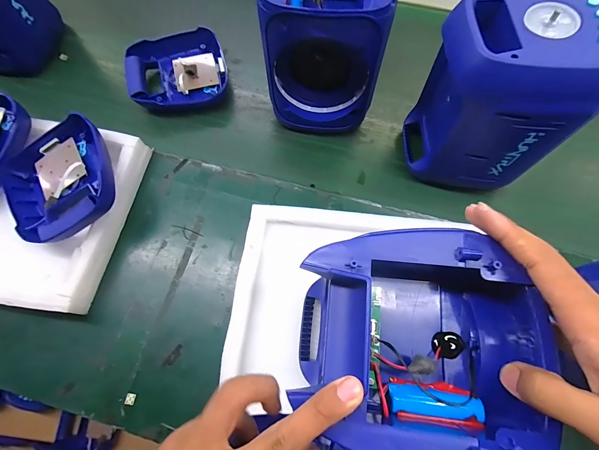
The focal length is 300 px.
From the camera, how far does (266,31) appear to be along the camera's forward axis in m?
0.393

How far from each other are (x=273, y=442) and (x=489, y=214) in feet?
0.683

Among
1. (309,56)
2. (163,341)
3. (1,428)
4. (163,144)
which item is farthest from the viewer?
(1,428)

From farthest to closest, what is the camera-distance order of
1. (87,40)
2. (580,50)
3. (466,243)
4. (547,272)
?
1. (87,40)
2. (580,50)
3. (466,243)
4. (547,272)

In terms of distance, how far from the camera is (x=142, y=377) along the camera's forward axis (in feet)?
1.327

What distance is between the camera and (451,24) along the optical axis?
0.342m

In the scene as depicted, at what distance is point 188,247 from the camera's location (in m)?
0.460

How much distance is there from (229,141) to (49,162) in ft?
0.938

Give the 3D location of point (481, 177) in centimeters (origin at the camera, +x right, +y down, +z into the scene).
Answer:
(28.2, -7.3, 45.9)

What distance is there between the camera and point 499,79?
1.047 ft

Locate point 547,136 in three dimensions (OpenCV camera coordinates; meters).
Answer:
(0.295, -0.105, 0.351)

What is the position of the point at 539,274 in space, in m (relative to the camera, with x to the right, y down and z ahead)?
(0.153, 0.031, 0.189)

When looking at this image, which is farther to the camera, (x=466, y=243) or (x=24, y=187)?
(x=24, y=187)

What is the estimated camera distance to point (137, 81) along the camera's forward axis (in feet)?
1.824

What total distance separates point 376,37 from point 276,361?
0.446m

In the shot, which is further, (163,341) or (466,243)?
(163,341)

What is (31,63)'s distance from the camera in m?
0.607

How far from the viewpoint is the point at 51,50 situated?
619mm

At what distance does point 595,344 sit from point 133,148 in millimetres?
562

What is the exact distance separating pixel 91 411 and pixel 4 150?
0.405 meters

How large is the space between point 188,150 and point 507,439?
56.2 cm

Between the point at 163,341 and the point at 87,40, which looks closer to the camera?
the point at 163,341

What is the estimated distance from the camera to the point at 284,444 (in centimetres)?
17.3
